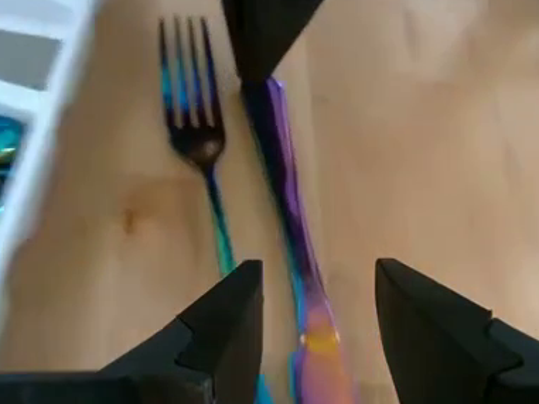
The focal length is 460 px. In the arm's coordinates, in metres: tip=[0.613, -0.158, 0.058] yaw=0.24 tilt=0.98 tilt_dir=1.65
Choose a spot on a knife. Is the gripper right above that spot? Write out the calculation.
Knife: pixel (283, 173)
Going straight down, the gripper lands at: (273, 352)
Error right in the picture ~ 0.002 m
Error up in the picture ~ 0.073 m
Picture right, in the arm's axes = (cos(yaw), sin(yaw)) = (cos(0.24), sin(0.24)) = (0.971, 0.238)
Picture up, in the arm's axes = (-sin(yaw), cos(yaw)) = (-0.238, 0.971)
Move = error right * picture right + error up * picture up = 0.002 * (0.971, 0.238) + 0.073 * (-0.238, 0.971) = (-0.015, 0.071) m
New position = tip + move = (0.613, -0.158) + (-0.015, 0.071) = (0.598, -0.087) m
Length of the move = sqrt((-0.015)**2 + 0.071**2) = 0.073 m
Lined up (within 0.02 m)? 0.073 >= 0.02, so no
